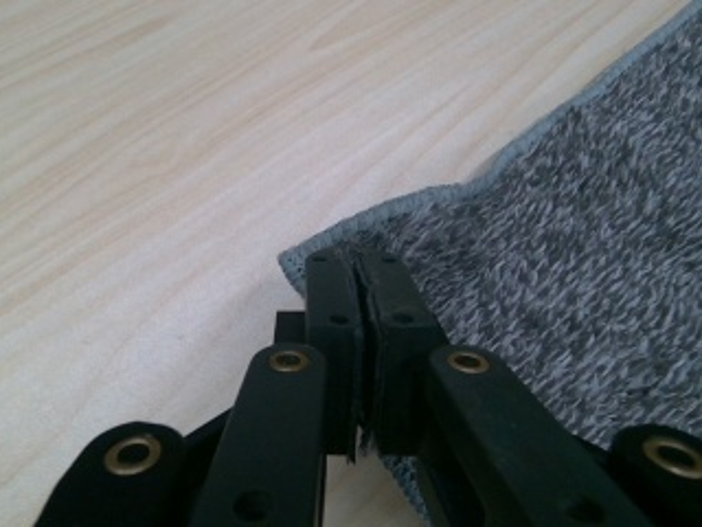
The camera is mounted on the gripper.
Is the spot at pixel (347, 440) set back farther from the camera than the spot at pixel (615, 216)?
no
how far the spot at pixel (347, 440) from the spot at pixel (80, 77)
18.3 cm
Of the spot at pixel (148, 411) and the spot at pixel (477, 405), which sits deeper in the scene?
the spot at pixel (148, 411)
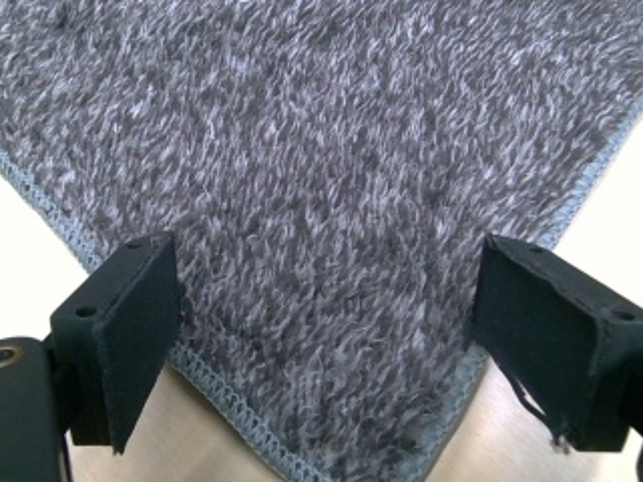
Is the spot at pixel (105, 21) set back farther from the camera than the spot at pixel (360, 227)?
yes
how far the spot at pixel (595, 233) from the spot at pixel (83, 268)
13.5 cm
Of the spot at pixel (21, 207) and the spot at pixel (543, 55), which sits deeper in the scene?
the spot at pixel (543, 55)
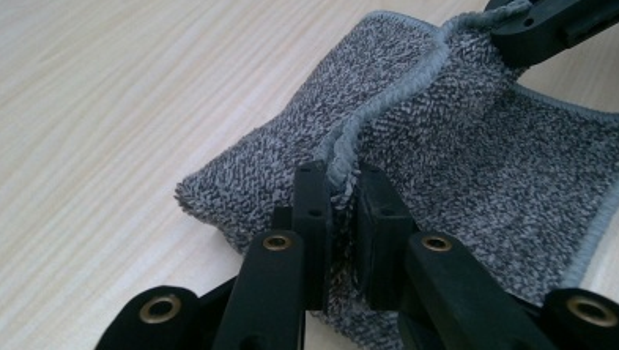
Is the spot at pixel (214, 43) set back farther from the camera than the spot at pixel (391, 215)?
yes
how far the spot at pixel (227, 161) from the spot at pixel (419, 98)
6.1 cm
Of the spot at pixel (271, 92) and the spot at pixel (419, 98), which sits deeper in the scene?
the spot at pixel (271, 92)
